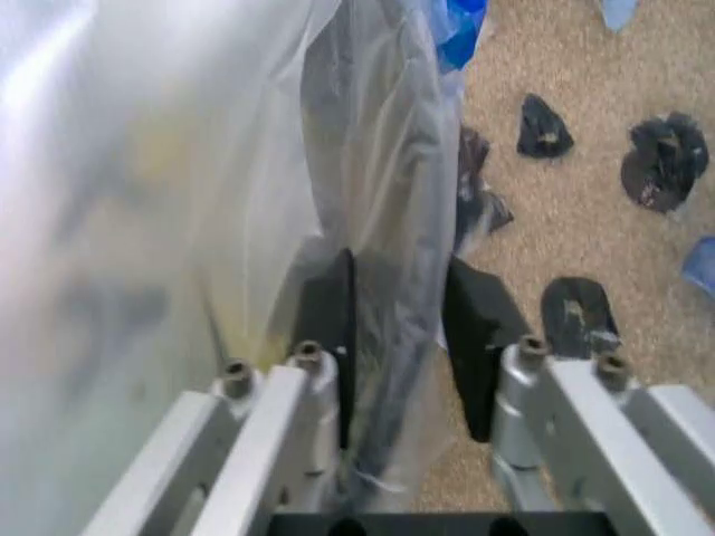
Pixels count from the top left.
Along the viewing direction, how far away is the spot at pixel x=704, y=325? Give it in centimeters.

Its depth is about 29.0 centimeters.

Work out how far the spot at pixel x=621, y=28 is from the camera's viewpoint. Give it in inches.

It's 15.4 inches away.

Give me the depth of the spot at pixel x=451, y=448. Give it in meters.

I'd say 0.302 meters.

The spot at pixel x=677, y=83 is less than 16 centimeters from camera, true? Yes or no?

no

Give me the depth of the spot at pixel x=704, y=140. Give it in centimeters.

33.7 centimeters.

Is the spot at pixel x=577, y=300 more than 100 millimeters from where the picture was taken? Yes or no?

yes

